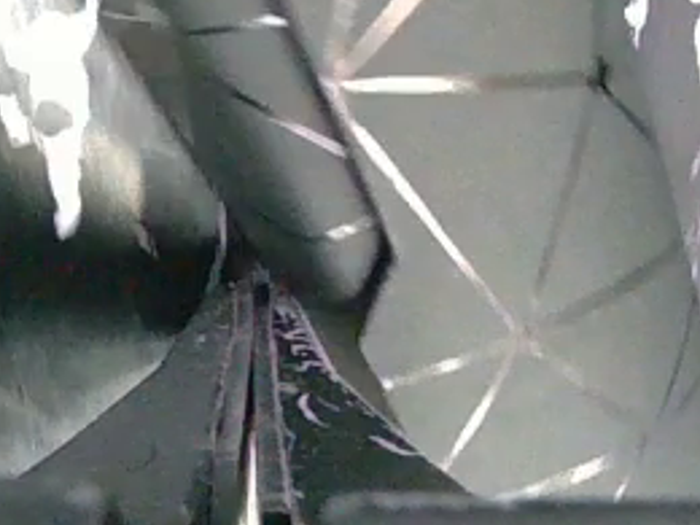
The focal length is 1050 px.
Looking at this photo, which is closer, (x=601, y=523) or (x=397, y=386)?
(x=601, y=523)

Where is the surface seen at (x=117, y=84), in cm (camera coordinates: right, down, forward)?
(-2.9, -2.2, 12.9)

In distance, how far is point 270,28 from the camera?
0.11 meters

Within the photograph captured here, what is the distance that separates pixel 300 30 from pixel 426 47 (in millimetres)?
17

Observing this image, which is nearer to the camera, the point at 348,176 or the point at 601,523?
the point at 601,523

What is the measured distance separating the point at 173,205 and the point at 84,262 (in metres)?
0.01

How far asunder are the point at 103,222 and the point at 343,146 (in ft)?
0.12

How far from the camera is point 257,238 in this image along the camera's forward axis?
0.449 ft

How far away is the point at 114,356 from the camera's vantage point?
5.66 inches

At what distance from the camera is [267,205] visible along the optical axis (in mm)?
128

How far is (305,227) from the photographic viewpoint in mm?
126

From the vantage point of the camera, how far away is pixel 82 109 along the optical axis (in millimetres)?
128

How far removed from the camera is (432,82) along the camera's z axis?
12.2 centimetres

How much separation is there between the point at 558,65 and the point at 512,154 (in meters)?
0.01

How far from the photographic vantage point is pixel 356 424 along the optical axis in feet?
0.32

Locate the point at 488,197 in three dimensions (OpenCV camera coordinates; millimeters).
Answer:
(17, -8, 133)

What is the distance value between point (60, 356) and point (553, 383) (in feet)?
0.22

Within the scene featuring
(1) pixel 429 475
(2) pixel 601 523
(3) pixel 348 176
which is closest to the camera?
(2) pixel 601 523

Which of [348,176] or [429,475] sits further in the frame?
[348,176]

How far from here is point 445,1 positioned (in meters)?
0.12

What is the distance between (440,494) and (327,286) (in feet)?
0.17

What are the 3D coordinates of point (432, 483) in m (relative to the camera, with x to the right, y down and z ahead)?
(0.006, 0.018, 0.086)

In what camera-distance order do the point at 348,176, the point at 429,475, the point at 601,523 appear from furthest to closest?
the point at 348,176, the point at 429,475, the point at 601,523
